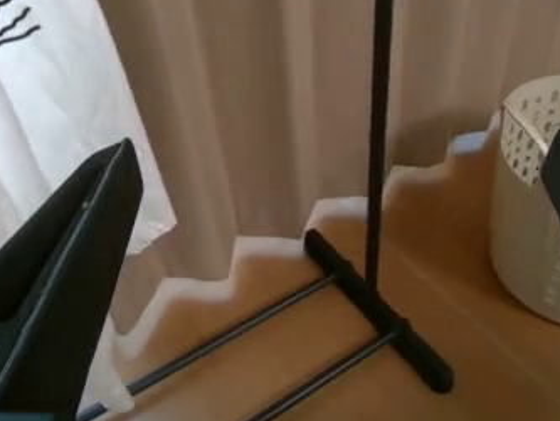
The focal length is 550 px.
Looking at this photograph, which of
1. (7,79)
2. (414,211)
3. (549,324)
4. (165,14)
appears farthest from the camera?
(414,211)

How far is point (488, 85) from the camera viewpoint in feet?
4.000

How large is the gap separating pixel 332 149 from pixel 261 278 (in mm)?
294

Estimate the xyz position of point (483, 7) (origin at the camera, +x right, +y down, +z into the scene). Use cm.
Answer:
(41.0, -41.1, 106.5)

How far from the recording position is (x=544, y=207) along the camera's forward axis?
2.621 feet

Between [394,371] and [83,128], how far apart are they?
62.9 centimetres

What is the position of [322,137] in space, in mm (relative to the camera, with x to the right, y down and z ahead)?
(80, -143, 1053)

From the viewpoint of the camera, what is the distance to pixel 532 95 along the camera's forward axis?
985mm

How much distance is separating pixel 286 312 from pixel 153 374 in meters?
0.256

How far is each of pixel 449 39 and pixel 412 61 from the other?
0.085m

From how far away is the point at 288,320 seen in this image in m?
1.019

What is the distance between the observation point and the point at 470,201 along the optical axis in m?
1.225

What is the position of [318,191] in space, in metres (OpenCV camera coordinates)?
(0.079, -0.042, 1.135)

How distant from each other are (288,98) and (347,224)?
36.6cm

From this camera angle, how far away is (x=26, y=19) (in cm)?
50.0

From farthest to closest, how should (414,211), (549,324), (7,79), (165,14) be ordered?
(414,211) → (549,324) → (165,14) → (7,79)

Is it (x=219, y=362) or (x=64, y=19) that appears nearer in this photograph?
(x=64, y=19)

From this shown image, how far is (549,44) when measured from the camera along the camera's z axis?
1.265m

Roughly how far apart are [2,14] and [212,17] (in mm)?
374

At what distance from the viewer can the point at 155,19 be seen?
72.4 centimetres

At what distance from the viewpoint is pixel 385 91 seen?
0.698 metres

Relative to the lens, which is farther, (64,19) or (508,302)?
(508,302)
